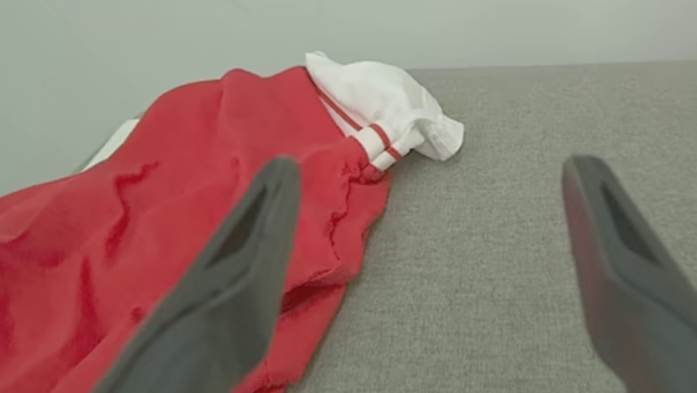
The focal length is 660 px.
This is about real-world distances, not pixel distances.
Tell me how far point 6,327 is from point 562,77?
14.03 inches

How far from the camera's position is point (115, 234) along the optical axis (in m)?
0.324

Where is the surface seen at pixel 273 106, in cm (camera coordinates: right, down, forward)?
(-4.4, -5.5, 39.9)

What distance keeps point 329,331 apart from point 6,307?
0.457 ft

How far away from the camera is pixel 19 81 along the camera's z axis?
0.786 meters

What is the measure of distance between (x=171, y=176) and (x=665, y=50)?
48.7cm

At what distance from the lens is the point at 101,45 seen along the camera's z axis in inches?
28.98

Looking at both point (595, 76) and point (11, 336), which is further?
point (595, 76)

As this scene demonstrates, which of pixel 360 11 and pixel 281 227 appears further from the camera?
pixel 360 11

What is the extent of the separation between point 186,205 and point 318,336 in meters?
0.105

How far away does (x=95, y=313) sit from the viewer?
11.41 inches

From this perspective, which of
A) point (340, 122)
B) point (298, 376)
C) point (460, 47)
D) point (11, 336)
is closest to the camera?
point (298, 376)

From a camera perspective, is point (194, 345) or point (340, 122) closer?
point (194, 345)

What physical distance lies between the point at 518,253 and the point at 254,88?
200 mm

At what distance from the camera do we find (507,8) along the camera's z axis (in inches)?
24.30

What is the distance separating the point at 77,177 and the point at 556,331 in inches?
9.67

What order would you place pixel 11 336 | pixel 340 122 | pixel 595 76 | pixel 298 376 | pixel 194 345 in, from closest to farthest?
pixel 194 345 < pixel 298 376 < pixel 11 336 < pixel 340 122 < pixel 595 76

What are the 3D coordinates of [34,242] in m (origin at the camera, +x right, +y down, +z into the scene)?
(-0.142, 0.020, 0.316)

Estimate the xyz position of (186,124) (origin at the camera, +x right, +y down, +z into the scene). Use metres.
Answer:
(-0.091, -0.041, 0.385)

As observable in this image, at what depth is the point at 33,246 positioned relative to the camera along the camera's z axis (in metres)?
0.316

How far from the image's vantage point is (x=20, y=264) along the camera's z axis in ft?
1.022

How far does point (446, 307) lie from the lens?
28.2 cm

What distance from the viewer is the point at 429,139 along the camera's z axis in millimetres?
360
